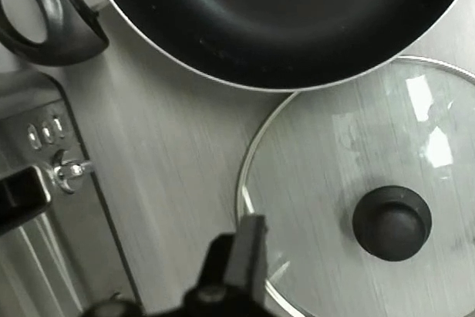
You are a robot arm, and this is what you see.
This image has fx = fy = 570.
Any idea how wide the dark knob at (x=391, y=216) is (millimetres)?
About 59 mm

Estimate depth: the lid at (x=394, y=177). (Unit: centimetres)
About 46.4 cm

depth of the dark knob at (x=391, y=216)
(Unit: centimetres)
About 42.1 cm

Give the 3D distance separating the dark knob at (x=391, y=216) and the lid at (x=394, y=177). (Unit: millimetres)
About 53 mm

